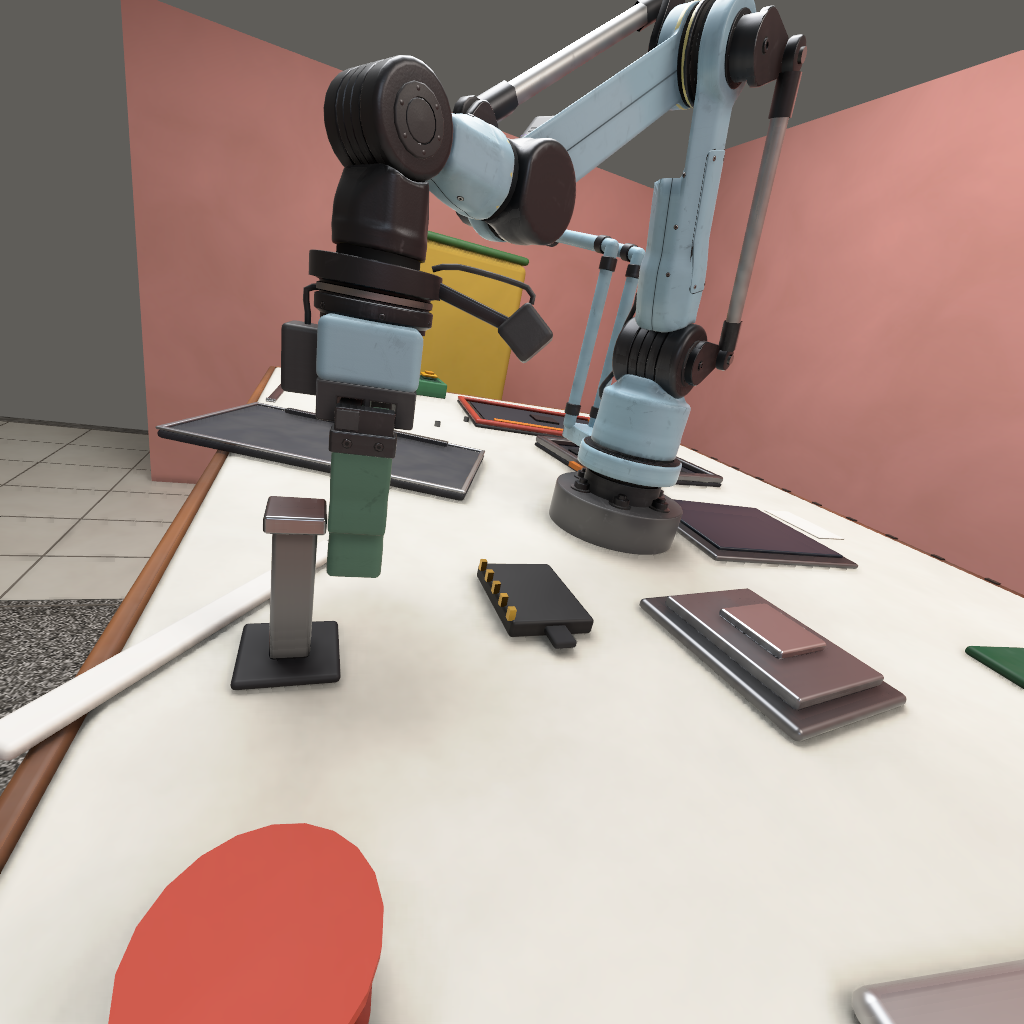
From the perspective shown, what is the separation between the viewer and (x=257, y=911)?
5.53 inches

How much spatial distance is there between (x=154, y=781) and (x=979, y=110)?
2279mm

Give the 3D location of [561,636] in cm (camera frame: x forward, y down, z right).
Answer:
(35.3, 9.0, 3.6)

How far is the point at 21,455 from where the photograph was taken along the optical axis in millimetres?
2137

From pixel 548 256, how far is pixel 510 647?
240.3 cm

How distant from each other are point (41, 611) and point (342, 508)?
1599 mm

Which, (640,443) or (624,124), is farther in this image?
(640,443)

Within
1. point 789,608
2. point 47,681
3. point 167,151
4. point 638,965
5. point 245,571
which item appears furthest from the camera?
point 167,151

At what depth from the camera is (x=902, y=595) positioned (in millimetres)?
601

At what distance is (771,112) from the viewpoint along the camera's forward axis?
16.71 inches

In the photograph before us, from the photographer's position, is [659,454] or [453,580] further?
[659,454]

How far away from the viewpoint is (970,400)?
1.374 meters

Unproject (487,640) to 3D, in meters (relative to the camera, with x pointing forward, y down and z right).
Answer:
(0.348, 0.092, -0.017)

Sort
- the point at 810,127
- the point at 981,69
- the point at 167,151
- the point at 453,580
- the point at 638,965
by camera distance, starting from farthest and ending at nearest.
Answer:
the point at 810,127 → the point at 167,151 → the point at 981,69 → the point at 453,580 → the point at 638,965

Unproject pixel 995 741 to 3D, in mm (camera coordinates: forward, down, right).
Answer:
(358, 168, 355)

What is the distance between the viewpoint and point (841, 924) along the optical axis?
0.692 ft

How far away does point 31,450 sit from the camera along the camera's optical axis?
220.4cm

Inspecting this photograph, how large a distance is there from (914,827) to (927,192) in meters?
1.992

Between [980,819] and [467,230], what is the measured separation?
2.428 metres

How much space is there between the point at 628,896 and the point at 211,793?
7.17 inches

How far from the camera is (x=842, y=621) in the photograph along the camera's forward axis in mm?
497

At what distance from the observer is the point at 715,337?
2.268m

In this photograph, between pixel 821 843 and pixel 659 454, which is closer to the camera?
pixel 821 843
